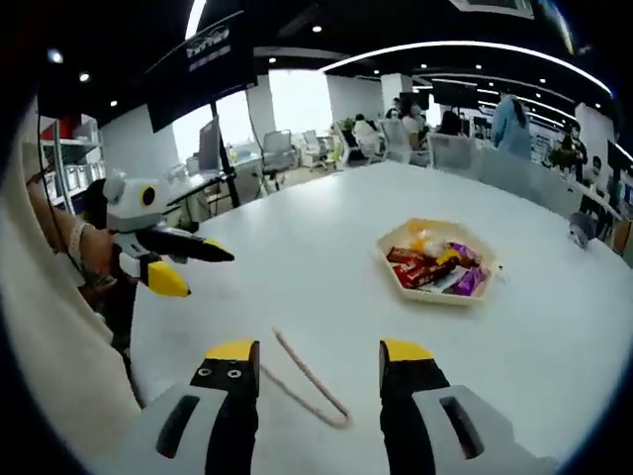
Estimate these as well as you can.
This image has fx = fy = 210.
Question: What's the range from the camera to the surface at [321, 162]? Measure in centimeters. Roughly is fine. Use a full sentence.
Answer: Looking through the camera, the surface at [321, 162] is about 434 centimeters away.

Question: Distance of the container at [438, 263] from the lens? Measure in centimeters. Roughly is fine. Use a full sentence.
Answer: The camera sees the container at [438, 263] at a depth of 27 centimeters.

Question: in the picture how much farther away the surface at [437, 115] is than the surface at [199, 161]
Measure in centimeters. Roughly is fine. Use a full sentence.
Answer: The surface at [437, 115] sits deeper in the scene than the surface at [199, 161], by 362 centimeters.

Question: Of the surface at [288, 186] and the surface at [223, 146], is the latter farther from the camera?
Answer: No

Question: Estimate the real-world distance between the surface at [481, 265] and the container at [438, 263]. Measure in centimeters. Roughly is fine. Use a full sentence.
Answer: The direct distance between the surface at [481, 265] and the container at [438, 263] works out to 8 centimeters.

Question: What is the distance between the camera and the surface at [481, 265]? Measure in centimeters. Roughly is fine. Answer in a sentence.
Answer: The camera's distance to the surface at [481, 265] comes out to 26 centimeters.

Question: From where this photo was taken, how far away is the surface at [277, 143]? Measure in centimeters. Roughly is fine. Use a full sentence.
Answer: The surface at [277, 143] lies at roughly 269 centimeters from the camera.

